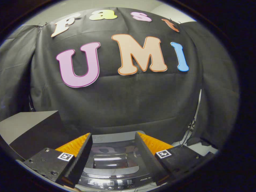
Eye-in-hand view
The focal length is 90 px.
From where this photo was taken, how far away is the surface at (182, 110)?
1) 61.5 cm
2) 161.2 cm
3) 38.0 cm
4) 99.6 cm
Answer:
3
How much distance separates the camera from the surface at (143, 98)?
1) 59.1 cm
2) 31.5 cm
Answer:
2
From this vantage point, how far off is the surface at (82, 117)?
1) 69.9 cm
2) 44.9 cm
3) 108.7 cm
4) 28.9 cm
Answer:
4
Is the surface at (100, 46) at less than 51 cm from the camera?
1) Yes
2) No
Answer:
1
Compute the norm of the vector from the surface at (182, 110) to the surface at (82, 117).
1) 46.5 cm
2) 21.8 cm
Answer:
1
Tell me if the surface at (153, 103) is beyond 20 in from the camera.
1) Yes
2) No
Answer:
2
